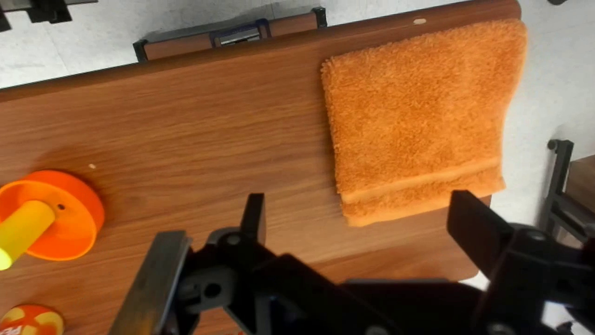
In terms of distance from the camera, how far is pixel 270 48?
0.949 feet

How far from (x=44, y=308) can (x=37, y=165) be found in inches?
7.45

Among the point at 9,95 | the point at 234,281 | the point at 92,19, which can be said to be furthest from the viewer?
the point at 92,19

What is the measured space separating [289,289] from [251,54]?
0.24 metres

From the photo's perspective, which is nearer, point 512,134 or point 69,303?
point 69,303

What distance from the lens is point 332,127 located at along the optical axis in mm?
327

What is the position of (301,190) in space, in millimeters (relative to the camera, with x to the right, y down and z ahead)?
(3, 23, 361)

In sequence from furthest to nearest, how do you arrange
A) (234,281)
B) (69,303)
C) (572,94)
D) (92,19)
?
(572,94), (92,19), (69,303), (234,281)

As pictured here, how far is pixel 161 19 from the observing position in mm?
988

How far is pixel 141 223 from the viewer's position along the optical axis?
35.1 centimetres

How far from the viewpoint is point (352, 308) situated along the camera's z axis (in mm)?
75

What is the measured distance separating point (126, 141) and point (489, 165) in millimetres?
373

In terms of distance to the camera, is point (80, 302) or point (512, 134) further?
point (512, 134)

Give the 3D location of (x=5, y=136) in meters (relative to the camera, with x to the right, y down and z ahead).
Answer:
(-0.251, -0.028, 0.291)

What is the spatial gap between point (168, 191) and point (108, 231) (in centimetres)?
7.9

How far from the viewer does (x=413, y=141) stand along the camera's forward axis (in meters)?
0.35

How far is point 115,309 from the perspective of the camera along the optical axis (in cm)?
40.5

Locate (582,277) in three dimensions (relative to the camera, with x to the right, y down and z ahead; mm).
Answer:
(92, 35, 111)

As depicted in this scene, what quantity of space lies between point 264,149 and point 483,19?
9.43 inches

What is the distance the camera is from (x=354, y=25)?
0.30 m

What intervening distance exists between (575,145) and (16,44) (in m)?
2.03

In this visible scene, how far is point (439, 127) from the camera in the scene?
34.8 cm

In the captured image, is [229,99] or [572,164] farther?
[572,164]
